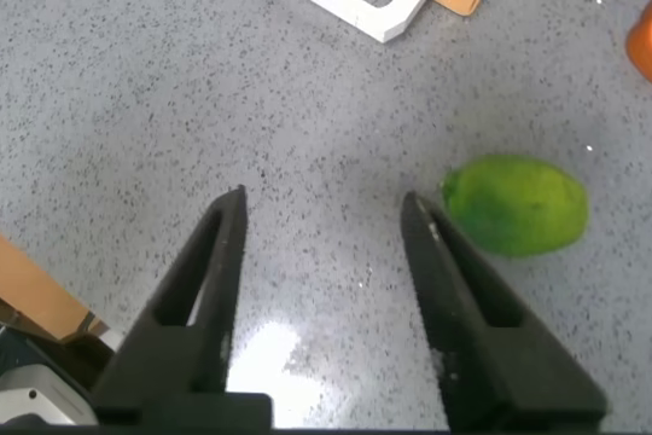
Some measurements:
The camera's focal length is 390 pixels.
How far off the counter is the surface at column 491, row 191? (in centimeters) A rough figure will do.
5 cm
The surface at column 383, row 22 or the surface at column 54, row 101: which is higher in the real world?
the surface at column 383, row 22
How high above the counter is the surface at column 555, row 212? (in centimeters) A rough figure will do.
6 cm
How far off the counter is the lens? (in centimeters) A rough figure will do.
29 cm
